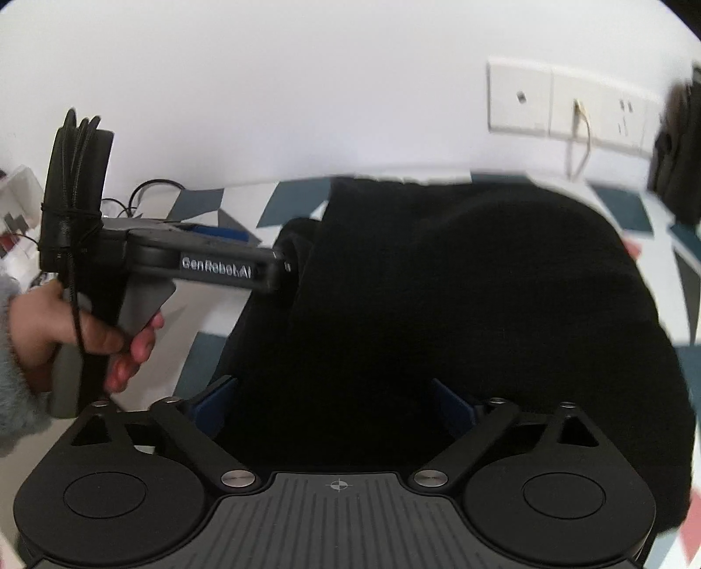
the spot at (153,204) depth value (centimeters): 55.0
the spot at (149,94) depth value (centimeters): 41.0
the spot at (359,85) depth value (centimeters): 39.0
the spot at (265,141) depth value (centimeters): 48.1
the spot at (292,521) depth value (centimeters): 4.5
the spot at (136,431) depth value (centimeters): 7.3
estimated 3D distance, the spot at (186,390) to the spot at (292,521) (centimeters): 29.9
